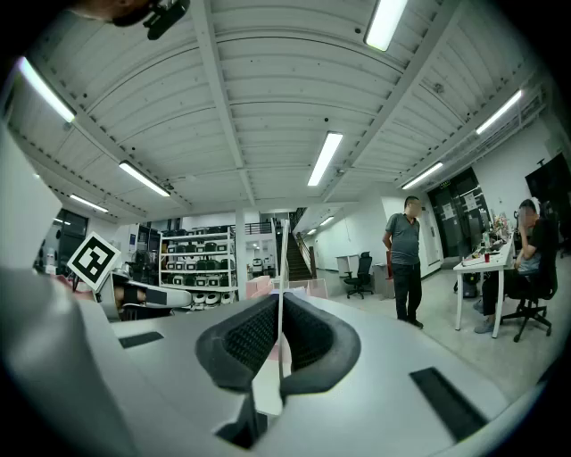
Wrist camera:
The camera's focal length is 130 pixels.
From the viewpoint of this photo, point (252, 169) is 2.18 m away.
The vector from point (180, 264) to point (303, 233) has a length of 4.86 m.
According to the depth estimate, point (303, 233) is 6.15 m from the camera.
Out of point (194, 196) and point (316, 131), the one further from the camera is point (194, 196).
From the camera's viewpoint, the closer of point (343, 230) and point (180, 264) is point (180, 264).
